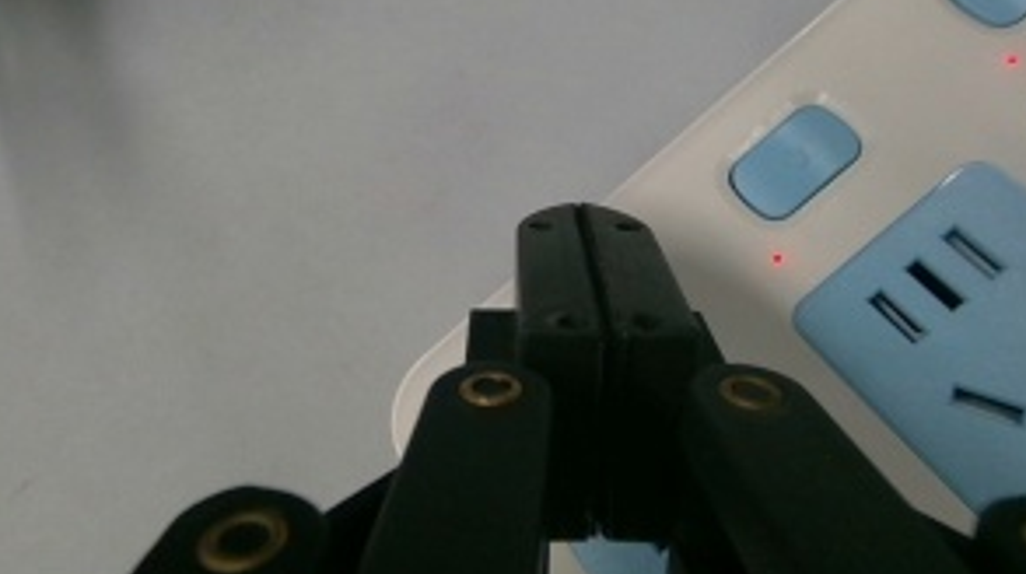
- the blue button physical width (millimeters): 11
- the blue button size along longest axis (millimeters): 18
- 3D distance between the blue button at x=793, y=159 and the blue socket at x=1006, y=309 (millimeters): 33
